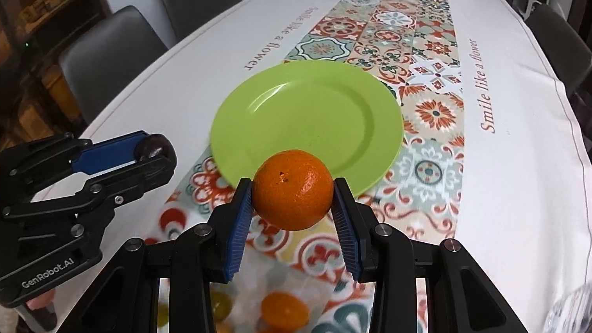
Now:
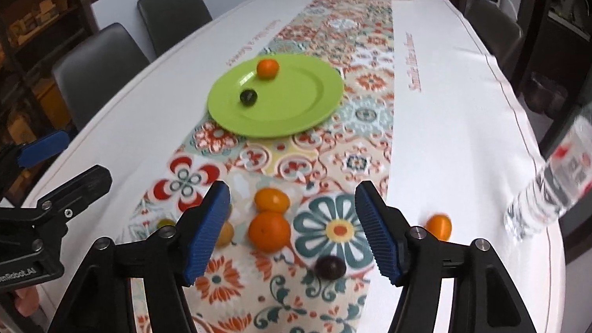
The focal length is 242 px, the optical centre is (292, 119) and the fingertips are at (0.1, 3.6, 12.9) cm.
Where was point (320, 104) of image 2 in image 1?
[370, 151]
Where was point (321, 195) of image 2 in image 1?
[354, 301]
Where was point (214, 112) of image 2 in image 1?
[217, 149]
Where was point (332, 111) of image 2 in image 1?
[387, 165]
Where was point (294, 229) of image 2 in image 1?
out of view
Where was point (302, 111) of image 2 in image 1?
[342, 161]
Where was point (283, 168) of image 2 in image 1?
[307, 255]
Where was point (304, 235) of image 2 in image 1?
out of view
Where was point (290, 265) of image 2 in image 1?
out of view
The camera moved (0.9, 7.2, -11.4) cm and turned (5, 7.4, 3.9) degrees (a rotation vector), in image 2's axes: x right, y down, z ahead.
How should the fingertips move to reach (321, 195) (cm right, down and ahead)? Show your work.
Same point in image 1: (354, 301)
Lens distortion: too large to triangulate
Depth ≈ 25.5 cm
Right of the camera ≈ 3.2 cm
Down from the camera ≈ 8.4 cm
Offset = (right, down, depth) − fingertips = (3.2, 8.4, 25.5) − (0.1, 3.6, 12.9) = (3.1, 4.8, 12.6) cm
Would closing now pinch that exact spot? no
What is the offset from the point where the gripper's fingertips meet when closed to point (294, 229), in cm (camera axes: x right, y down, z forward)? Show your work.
Same point in image 1: out of view, so can't triangulate
Depth ≈ 22.8 cm
Right of the camera ≈ 0.2 cm
Down from the camera ≈ 11.2 cm
Offset = (right, down, depth) − fingertips = (0.2, 11.2, 22.8) − (0.1, 3.6, 12.9) = (0.1, 7.6, 9.9) cm
Would closing now pinch that exact spot? no
